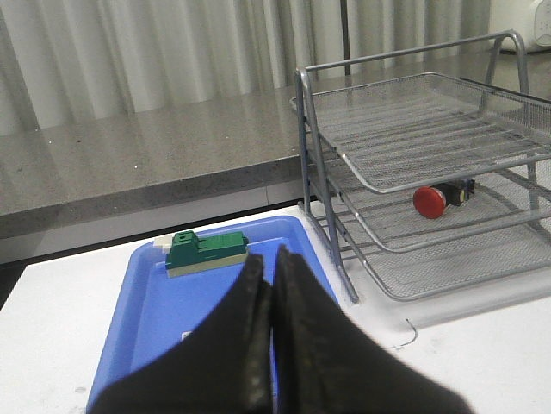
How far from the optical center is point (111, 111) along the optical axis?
1241mm

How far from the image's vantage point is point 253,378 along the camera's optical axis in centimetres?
6.4

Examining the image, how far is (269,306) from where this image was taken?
0.105 m

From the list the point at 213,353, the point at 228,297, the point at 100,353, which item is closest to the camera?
the point at 213,353

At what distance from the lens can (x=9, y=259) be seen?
70.6cm

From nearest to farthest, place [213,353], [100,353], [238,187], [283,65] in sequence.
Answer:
[213,353]
[100,353]
[238,187]
[283,65]

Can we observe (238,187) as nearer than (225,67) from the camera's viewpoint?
Yes

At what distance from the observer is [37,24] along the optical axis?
112.2 cm

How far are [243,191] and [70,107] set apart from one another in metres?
0.756

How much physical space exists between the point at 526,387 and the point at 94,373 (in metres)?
0.431

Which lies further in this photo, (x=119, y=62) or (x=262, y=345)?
(x=119, y=62)

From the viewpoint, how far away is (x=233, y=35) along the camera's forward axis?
3.977ft

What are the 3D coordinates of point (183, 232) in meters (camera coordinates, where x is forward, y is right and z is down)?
(0.620, -0.136, 0.065)

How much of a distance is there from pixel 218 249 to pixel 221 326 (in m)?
0.529

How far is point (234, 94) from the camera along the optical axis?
4.244 feet

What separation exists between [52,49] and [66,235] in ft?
2.245

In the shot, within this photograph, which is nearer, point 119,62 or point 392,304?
point 392,304

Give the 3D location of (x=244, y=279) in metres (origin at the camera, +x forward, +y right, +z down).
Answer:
(0.104, -0.008, 0.022)

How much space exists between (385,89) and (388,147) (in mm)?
228

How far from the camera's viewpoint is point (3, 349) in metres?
0.522

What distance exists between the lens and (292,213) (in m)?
0.731

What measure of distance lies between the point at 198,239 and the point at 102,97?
2.555ft

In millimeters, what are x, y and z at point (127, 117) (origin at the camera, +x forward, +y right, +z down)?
(1192, -417, -197)
